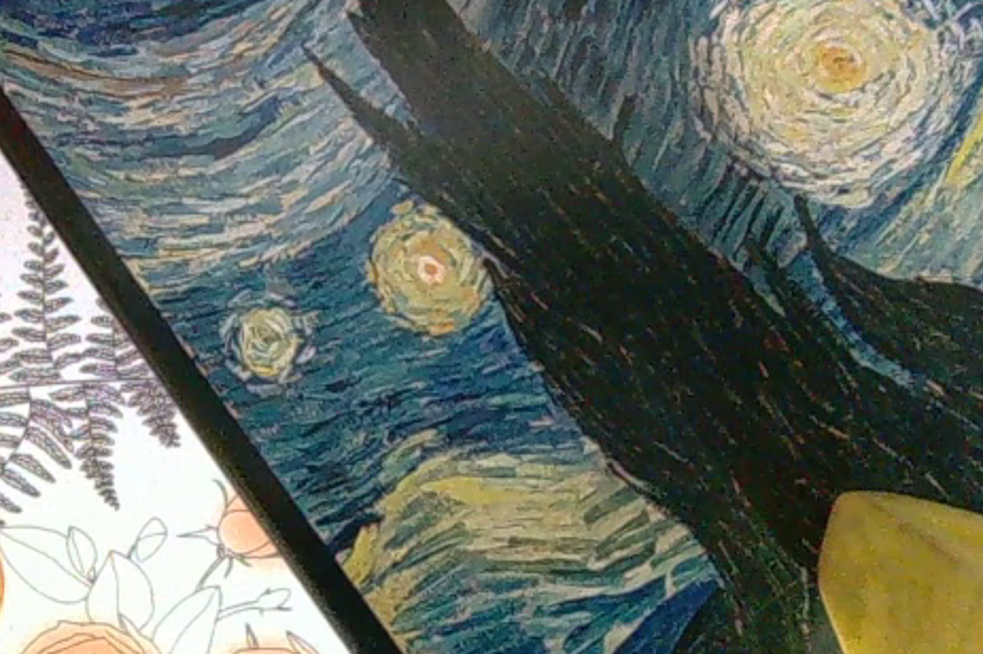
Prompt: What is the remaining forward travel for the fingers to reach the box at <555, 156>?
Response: 24 millimeters

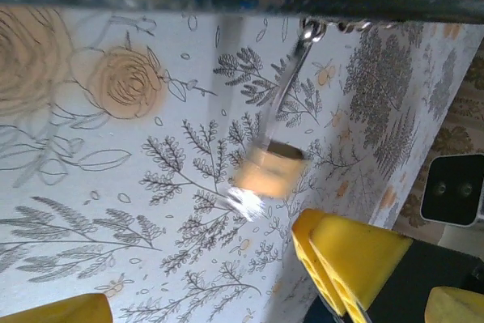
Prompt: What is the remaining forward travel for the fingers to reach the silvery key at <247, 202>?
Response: 115 millimeters

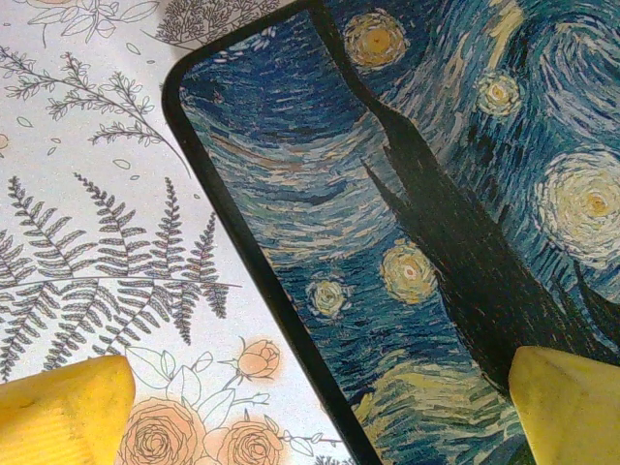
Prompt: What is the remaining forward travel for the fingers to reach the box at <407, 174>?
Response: 27 millimeters

